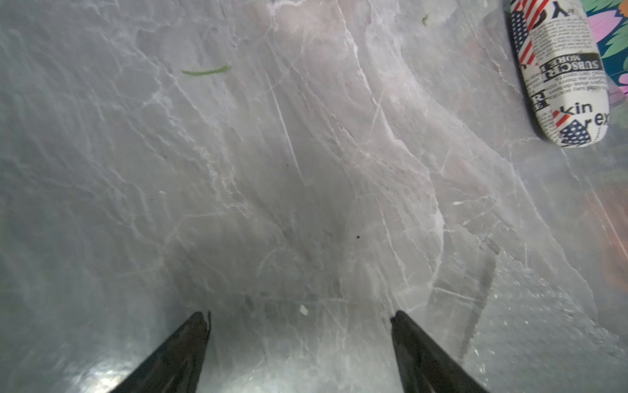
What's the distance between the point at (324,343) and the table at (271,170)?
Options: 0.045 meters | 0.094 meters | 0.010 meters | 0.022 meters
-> 0.094 meters
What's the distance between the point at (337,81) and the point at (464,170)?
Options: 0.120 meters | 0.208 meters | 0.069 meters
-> 0.120 meters
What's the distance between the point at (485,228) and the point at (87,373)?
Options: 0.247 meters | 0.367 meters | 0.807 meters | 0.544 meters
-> 0.247 meters
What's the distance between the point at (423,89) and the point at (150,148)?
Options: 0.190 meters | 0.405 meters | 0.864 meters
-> 0.190 meters
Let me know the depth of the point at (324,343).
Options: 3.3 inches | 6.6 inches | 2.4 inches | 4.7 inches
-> 4.7 inches
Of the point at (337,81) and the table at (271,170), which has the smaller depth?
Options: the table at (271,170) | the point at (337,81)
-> the table at (271,170)
